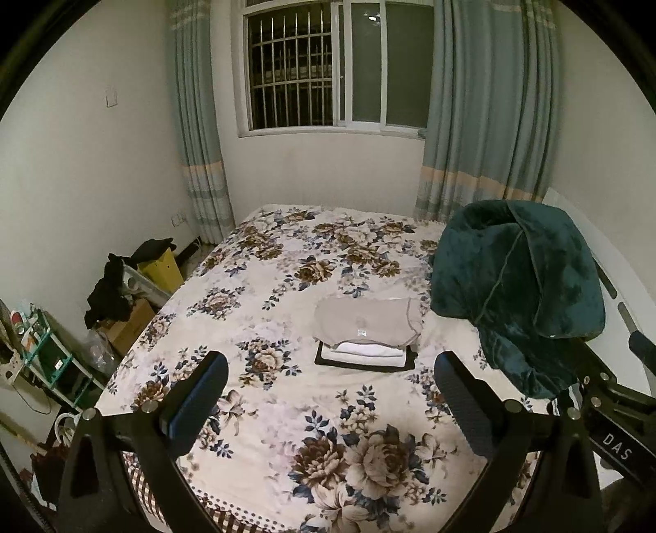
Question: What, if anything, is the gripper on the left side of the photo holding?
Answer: It is not holding anything.

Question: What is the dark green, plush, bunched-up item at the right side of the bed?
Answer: A blanket

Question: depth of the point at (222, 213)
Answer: 209.1cm

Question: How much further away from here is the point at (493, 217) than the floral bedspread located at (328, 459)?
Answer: 15.5cm

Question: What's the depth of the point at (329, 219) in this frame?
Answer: 144.5cm

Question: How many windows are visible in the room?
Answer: One

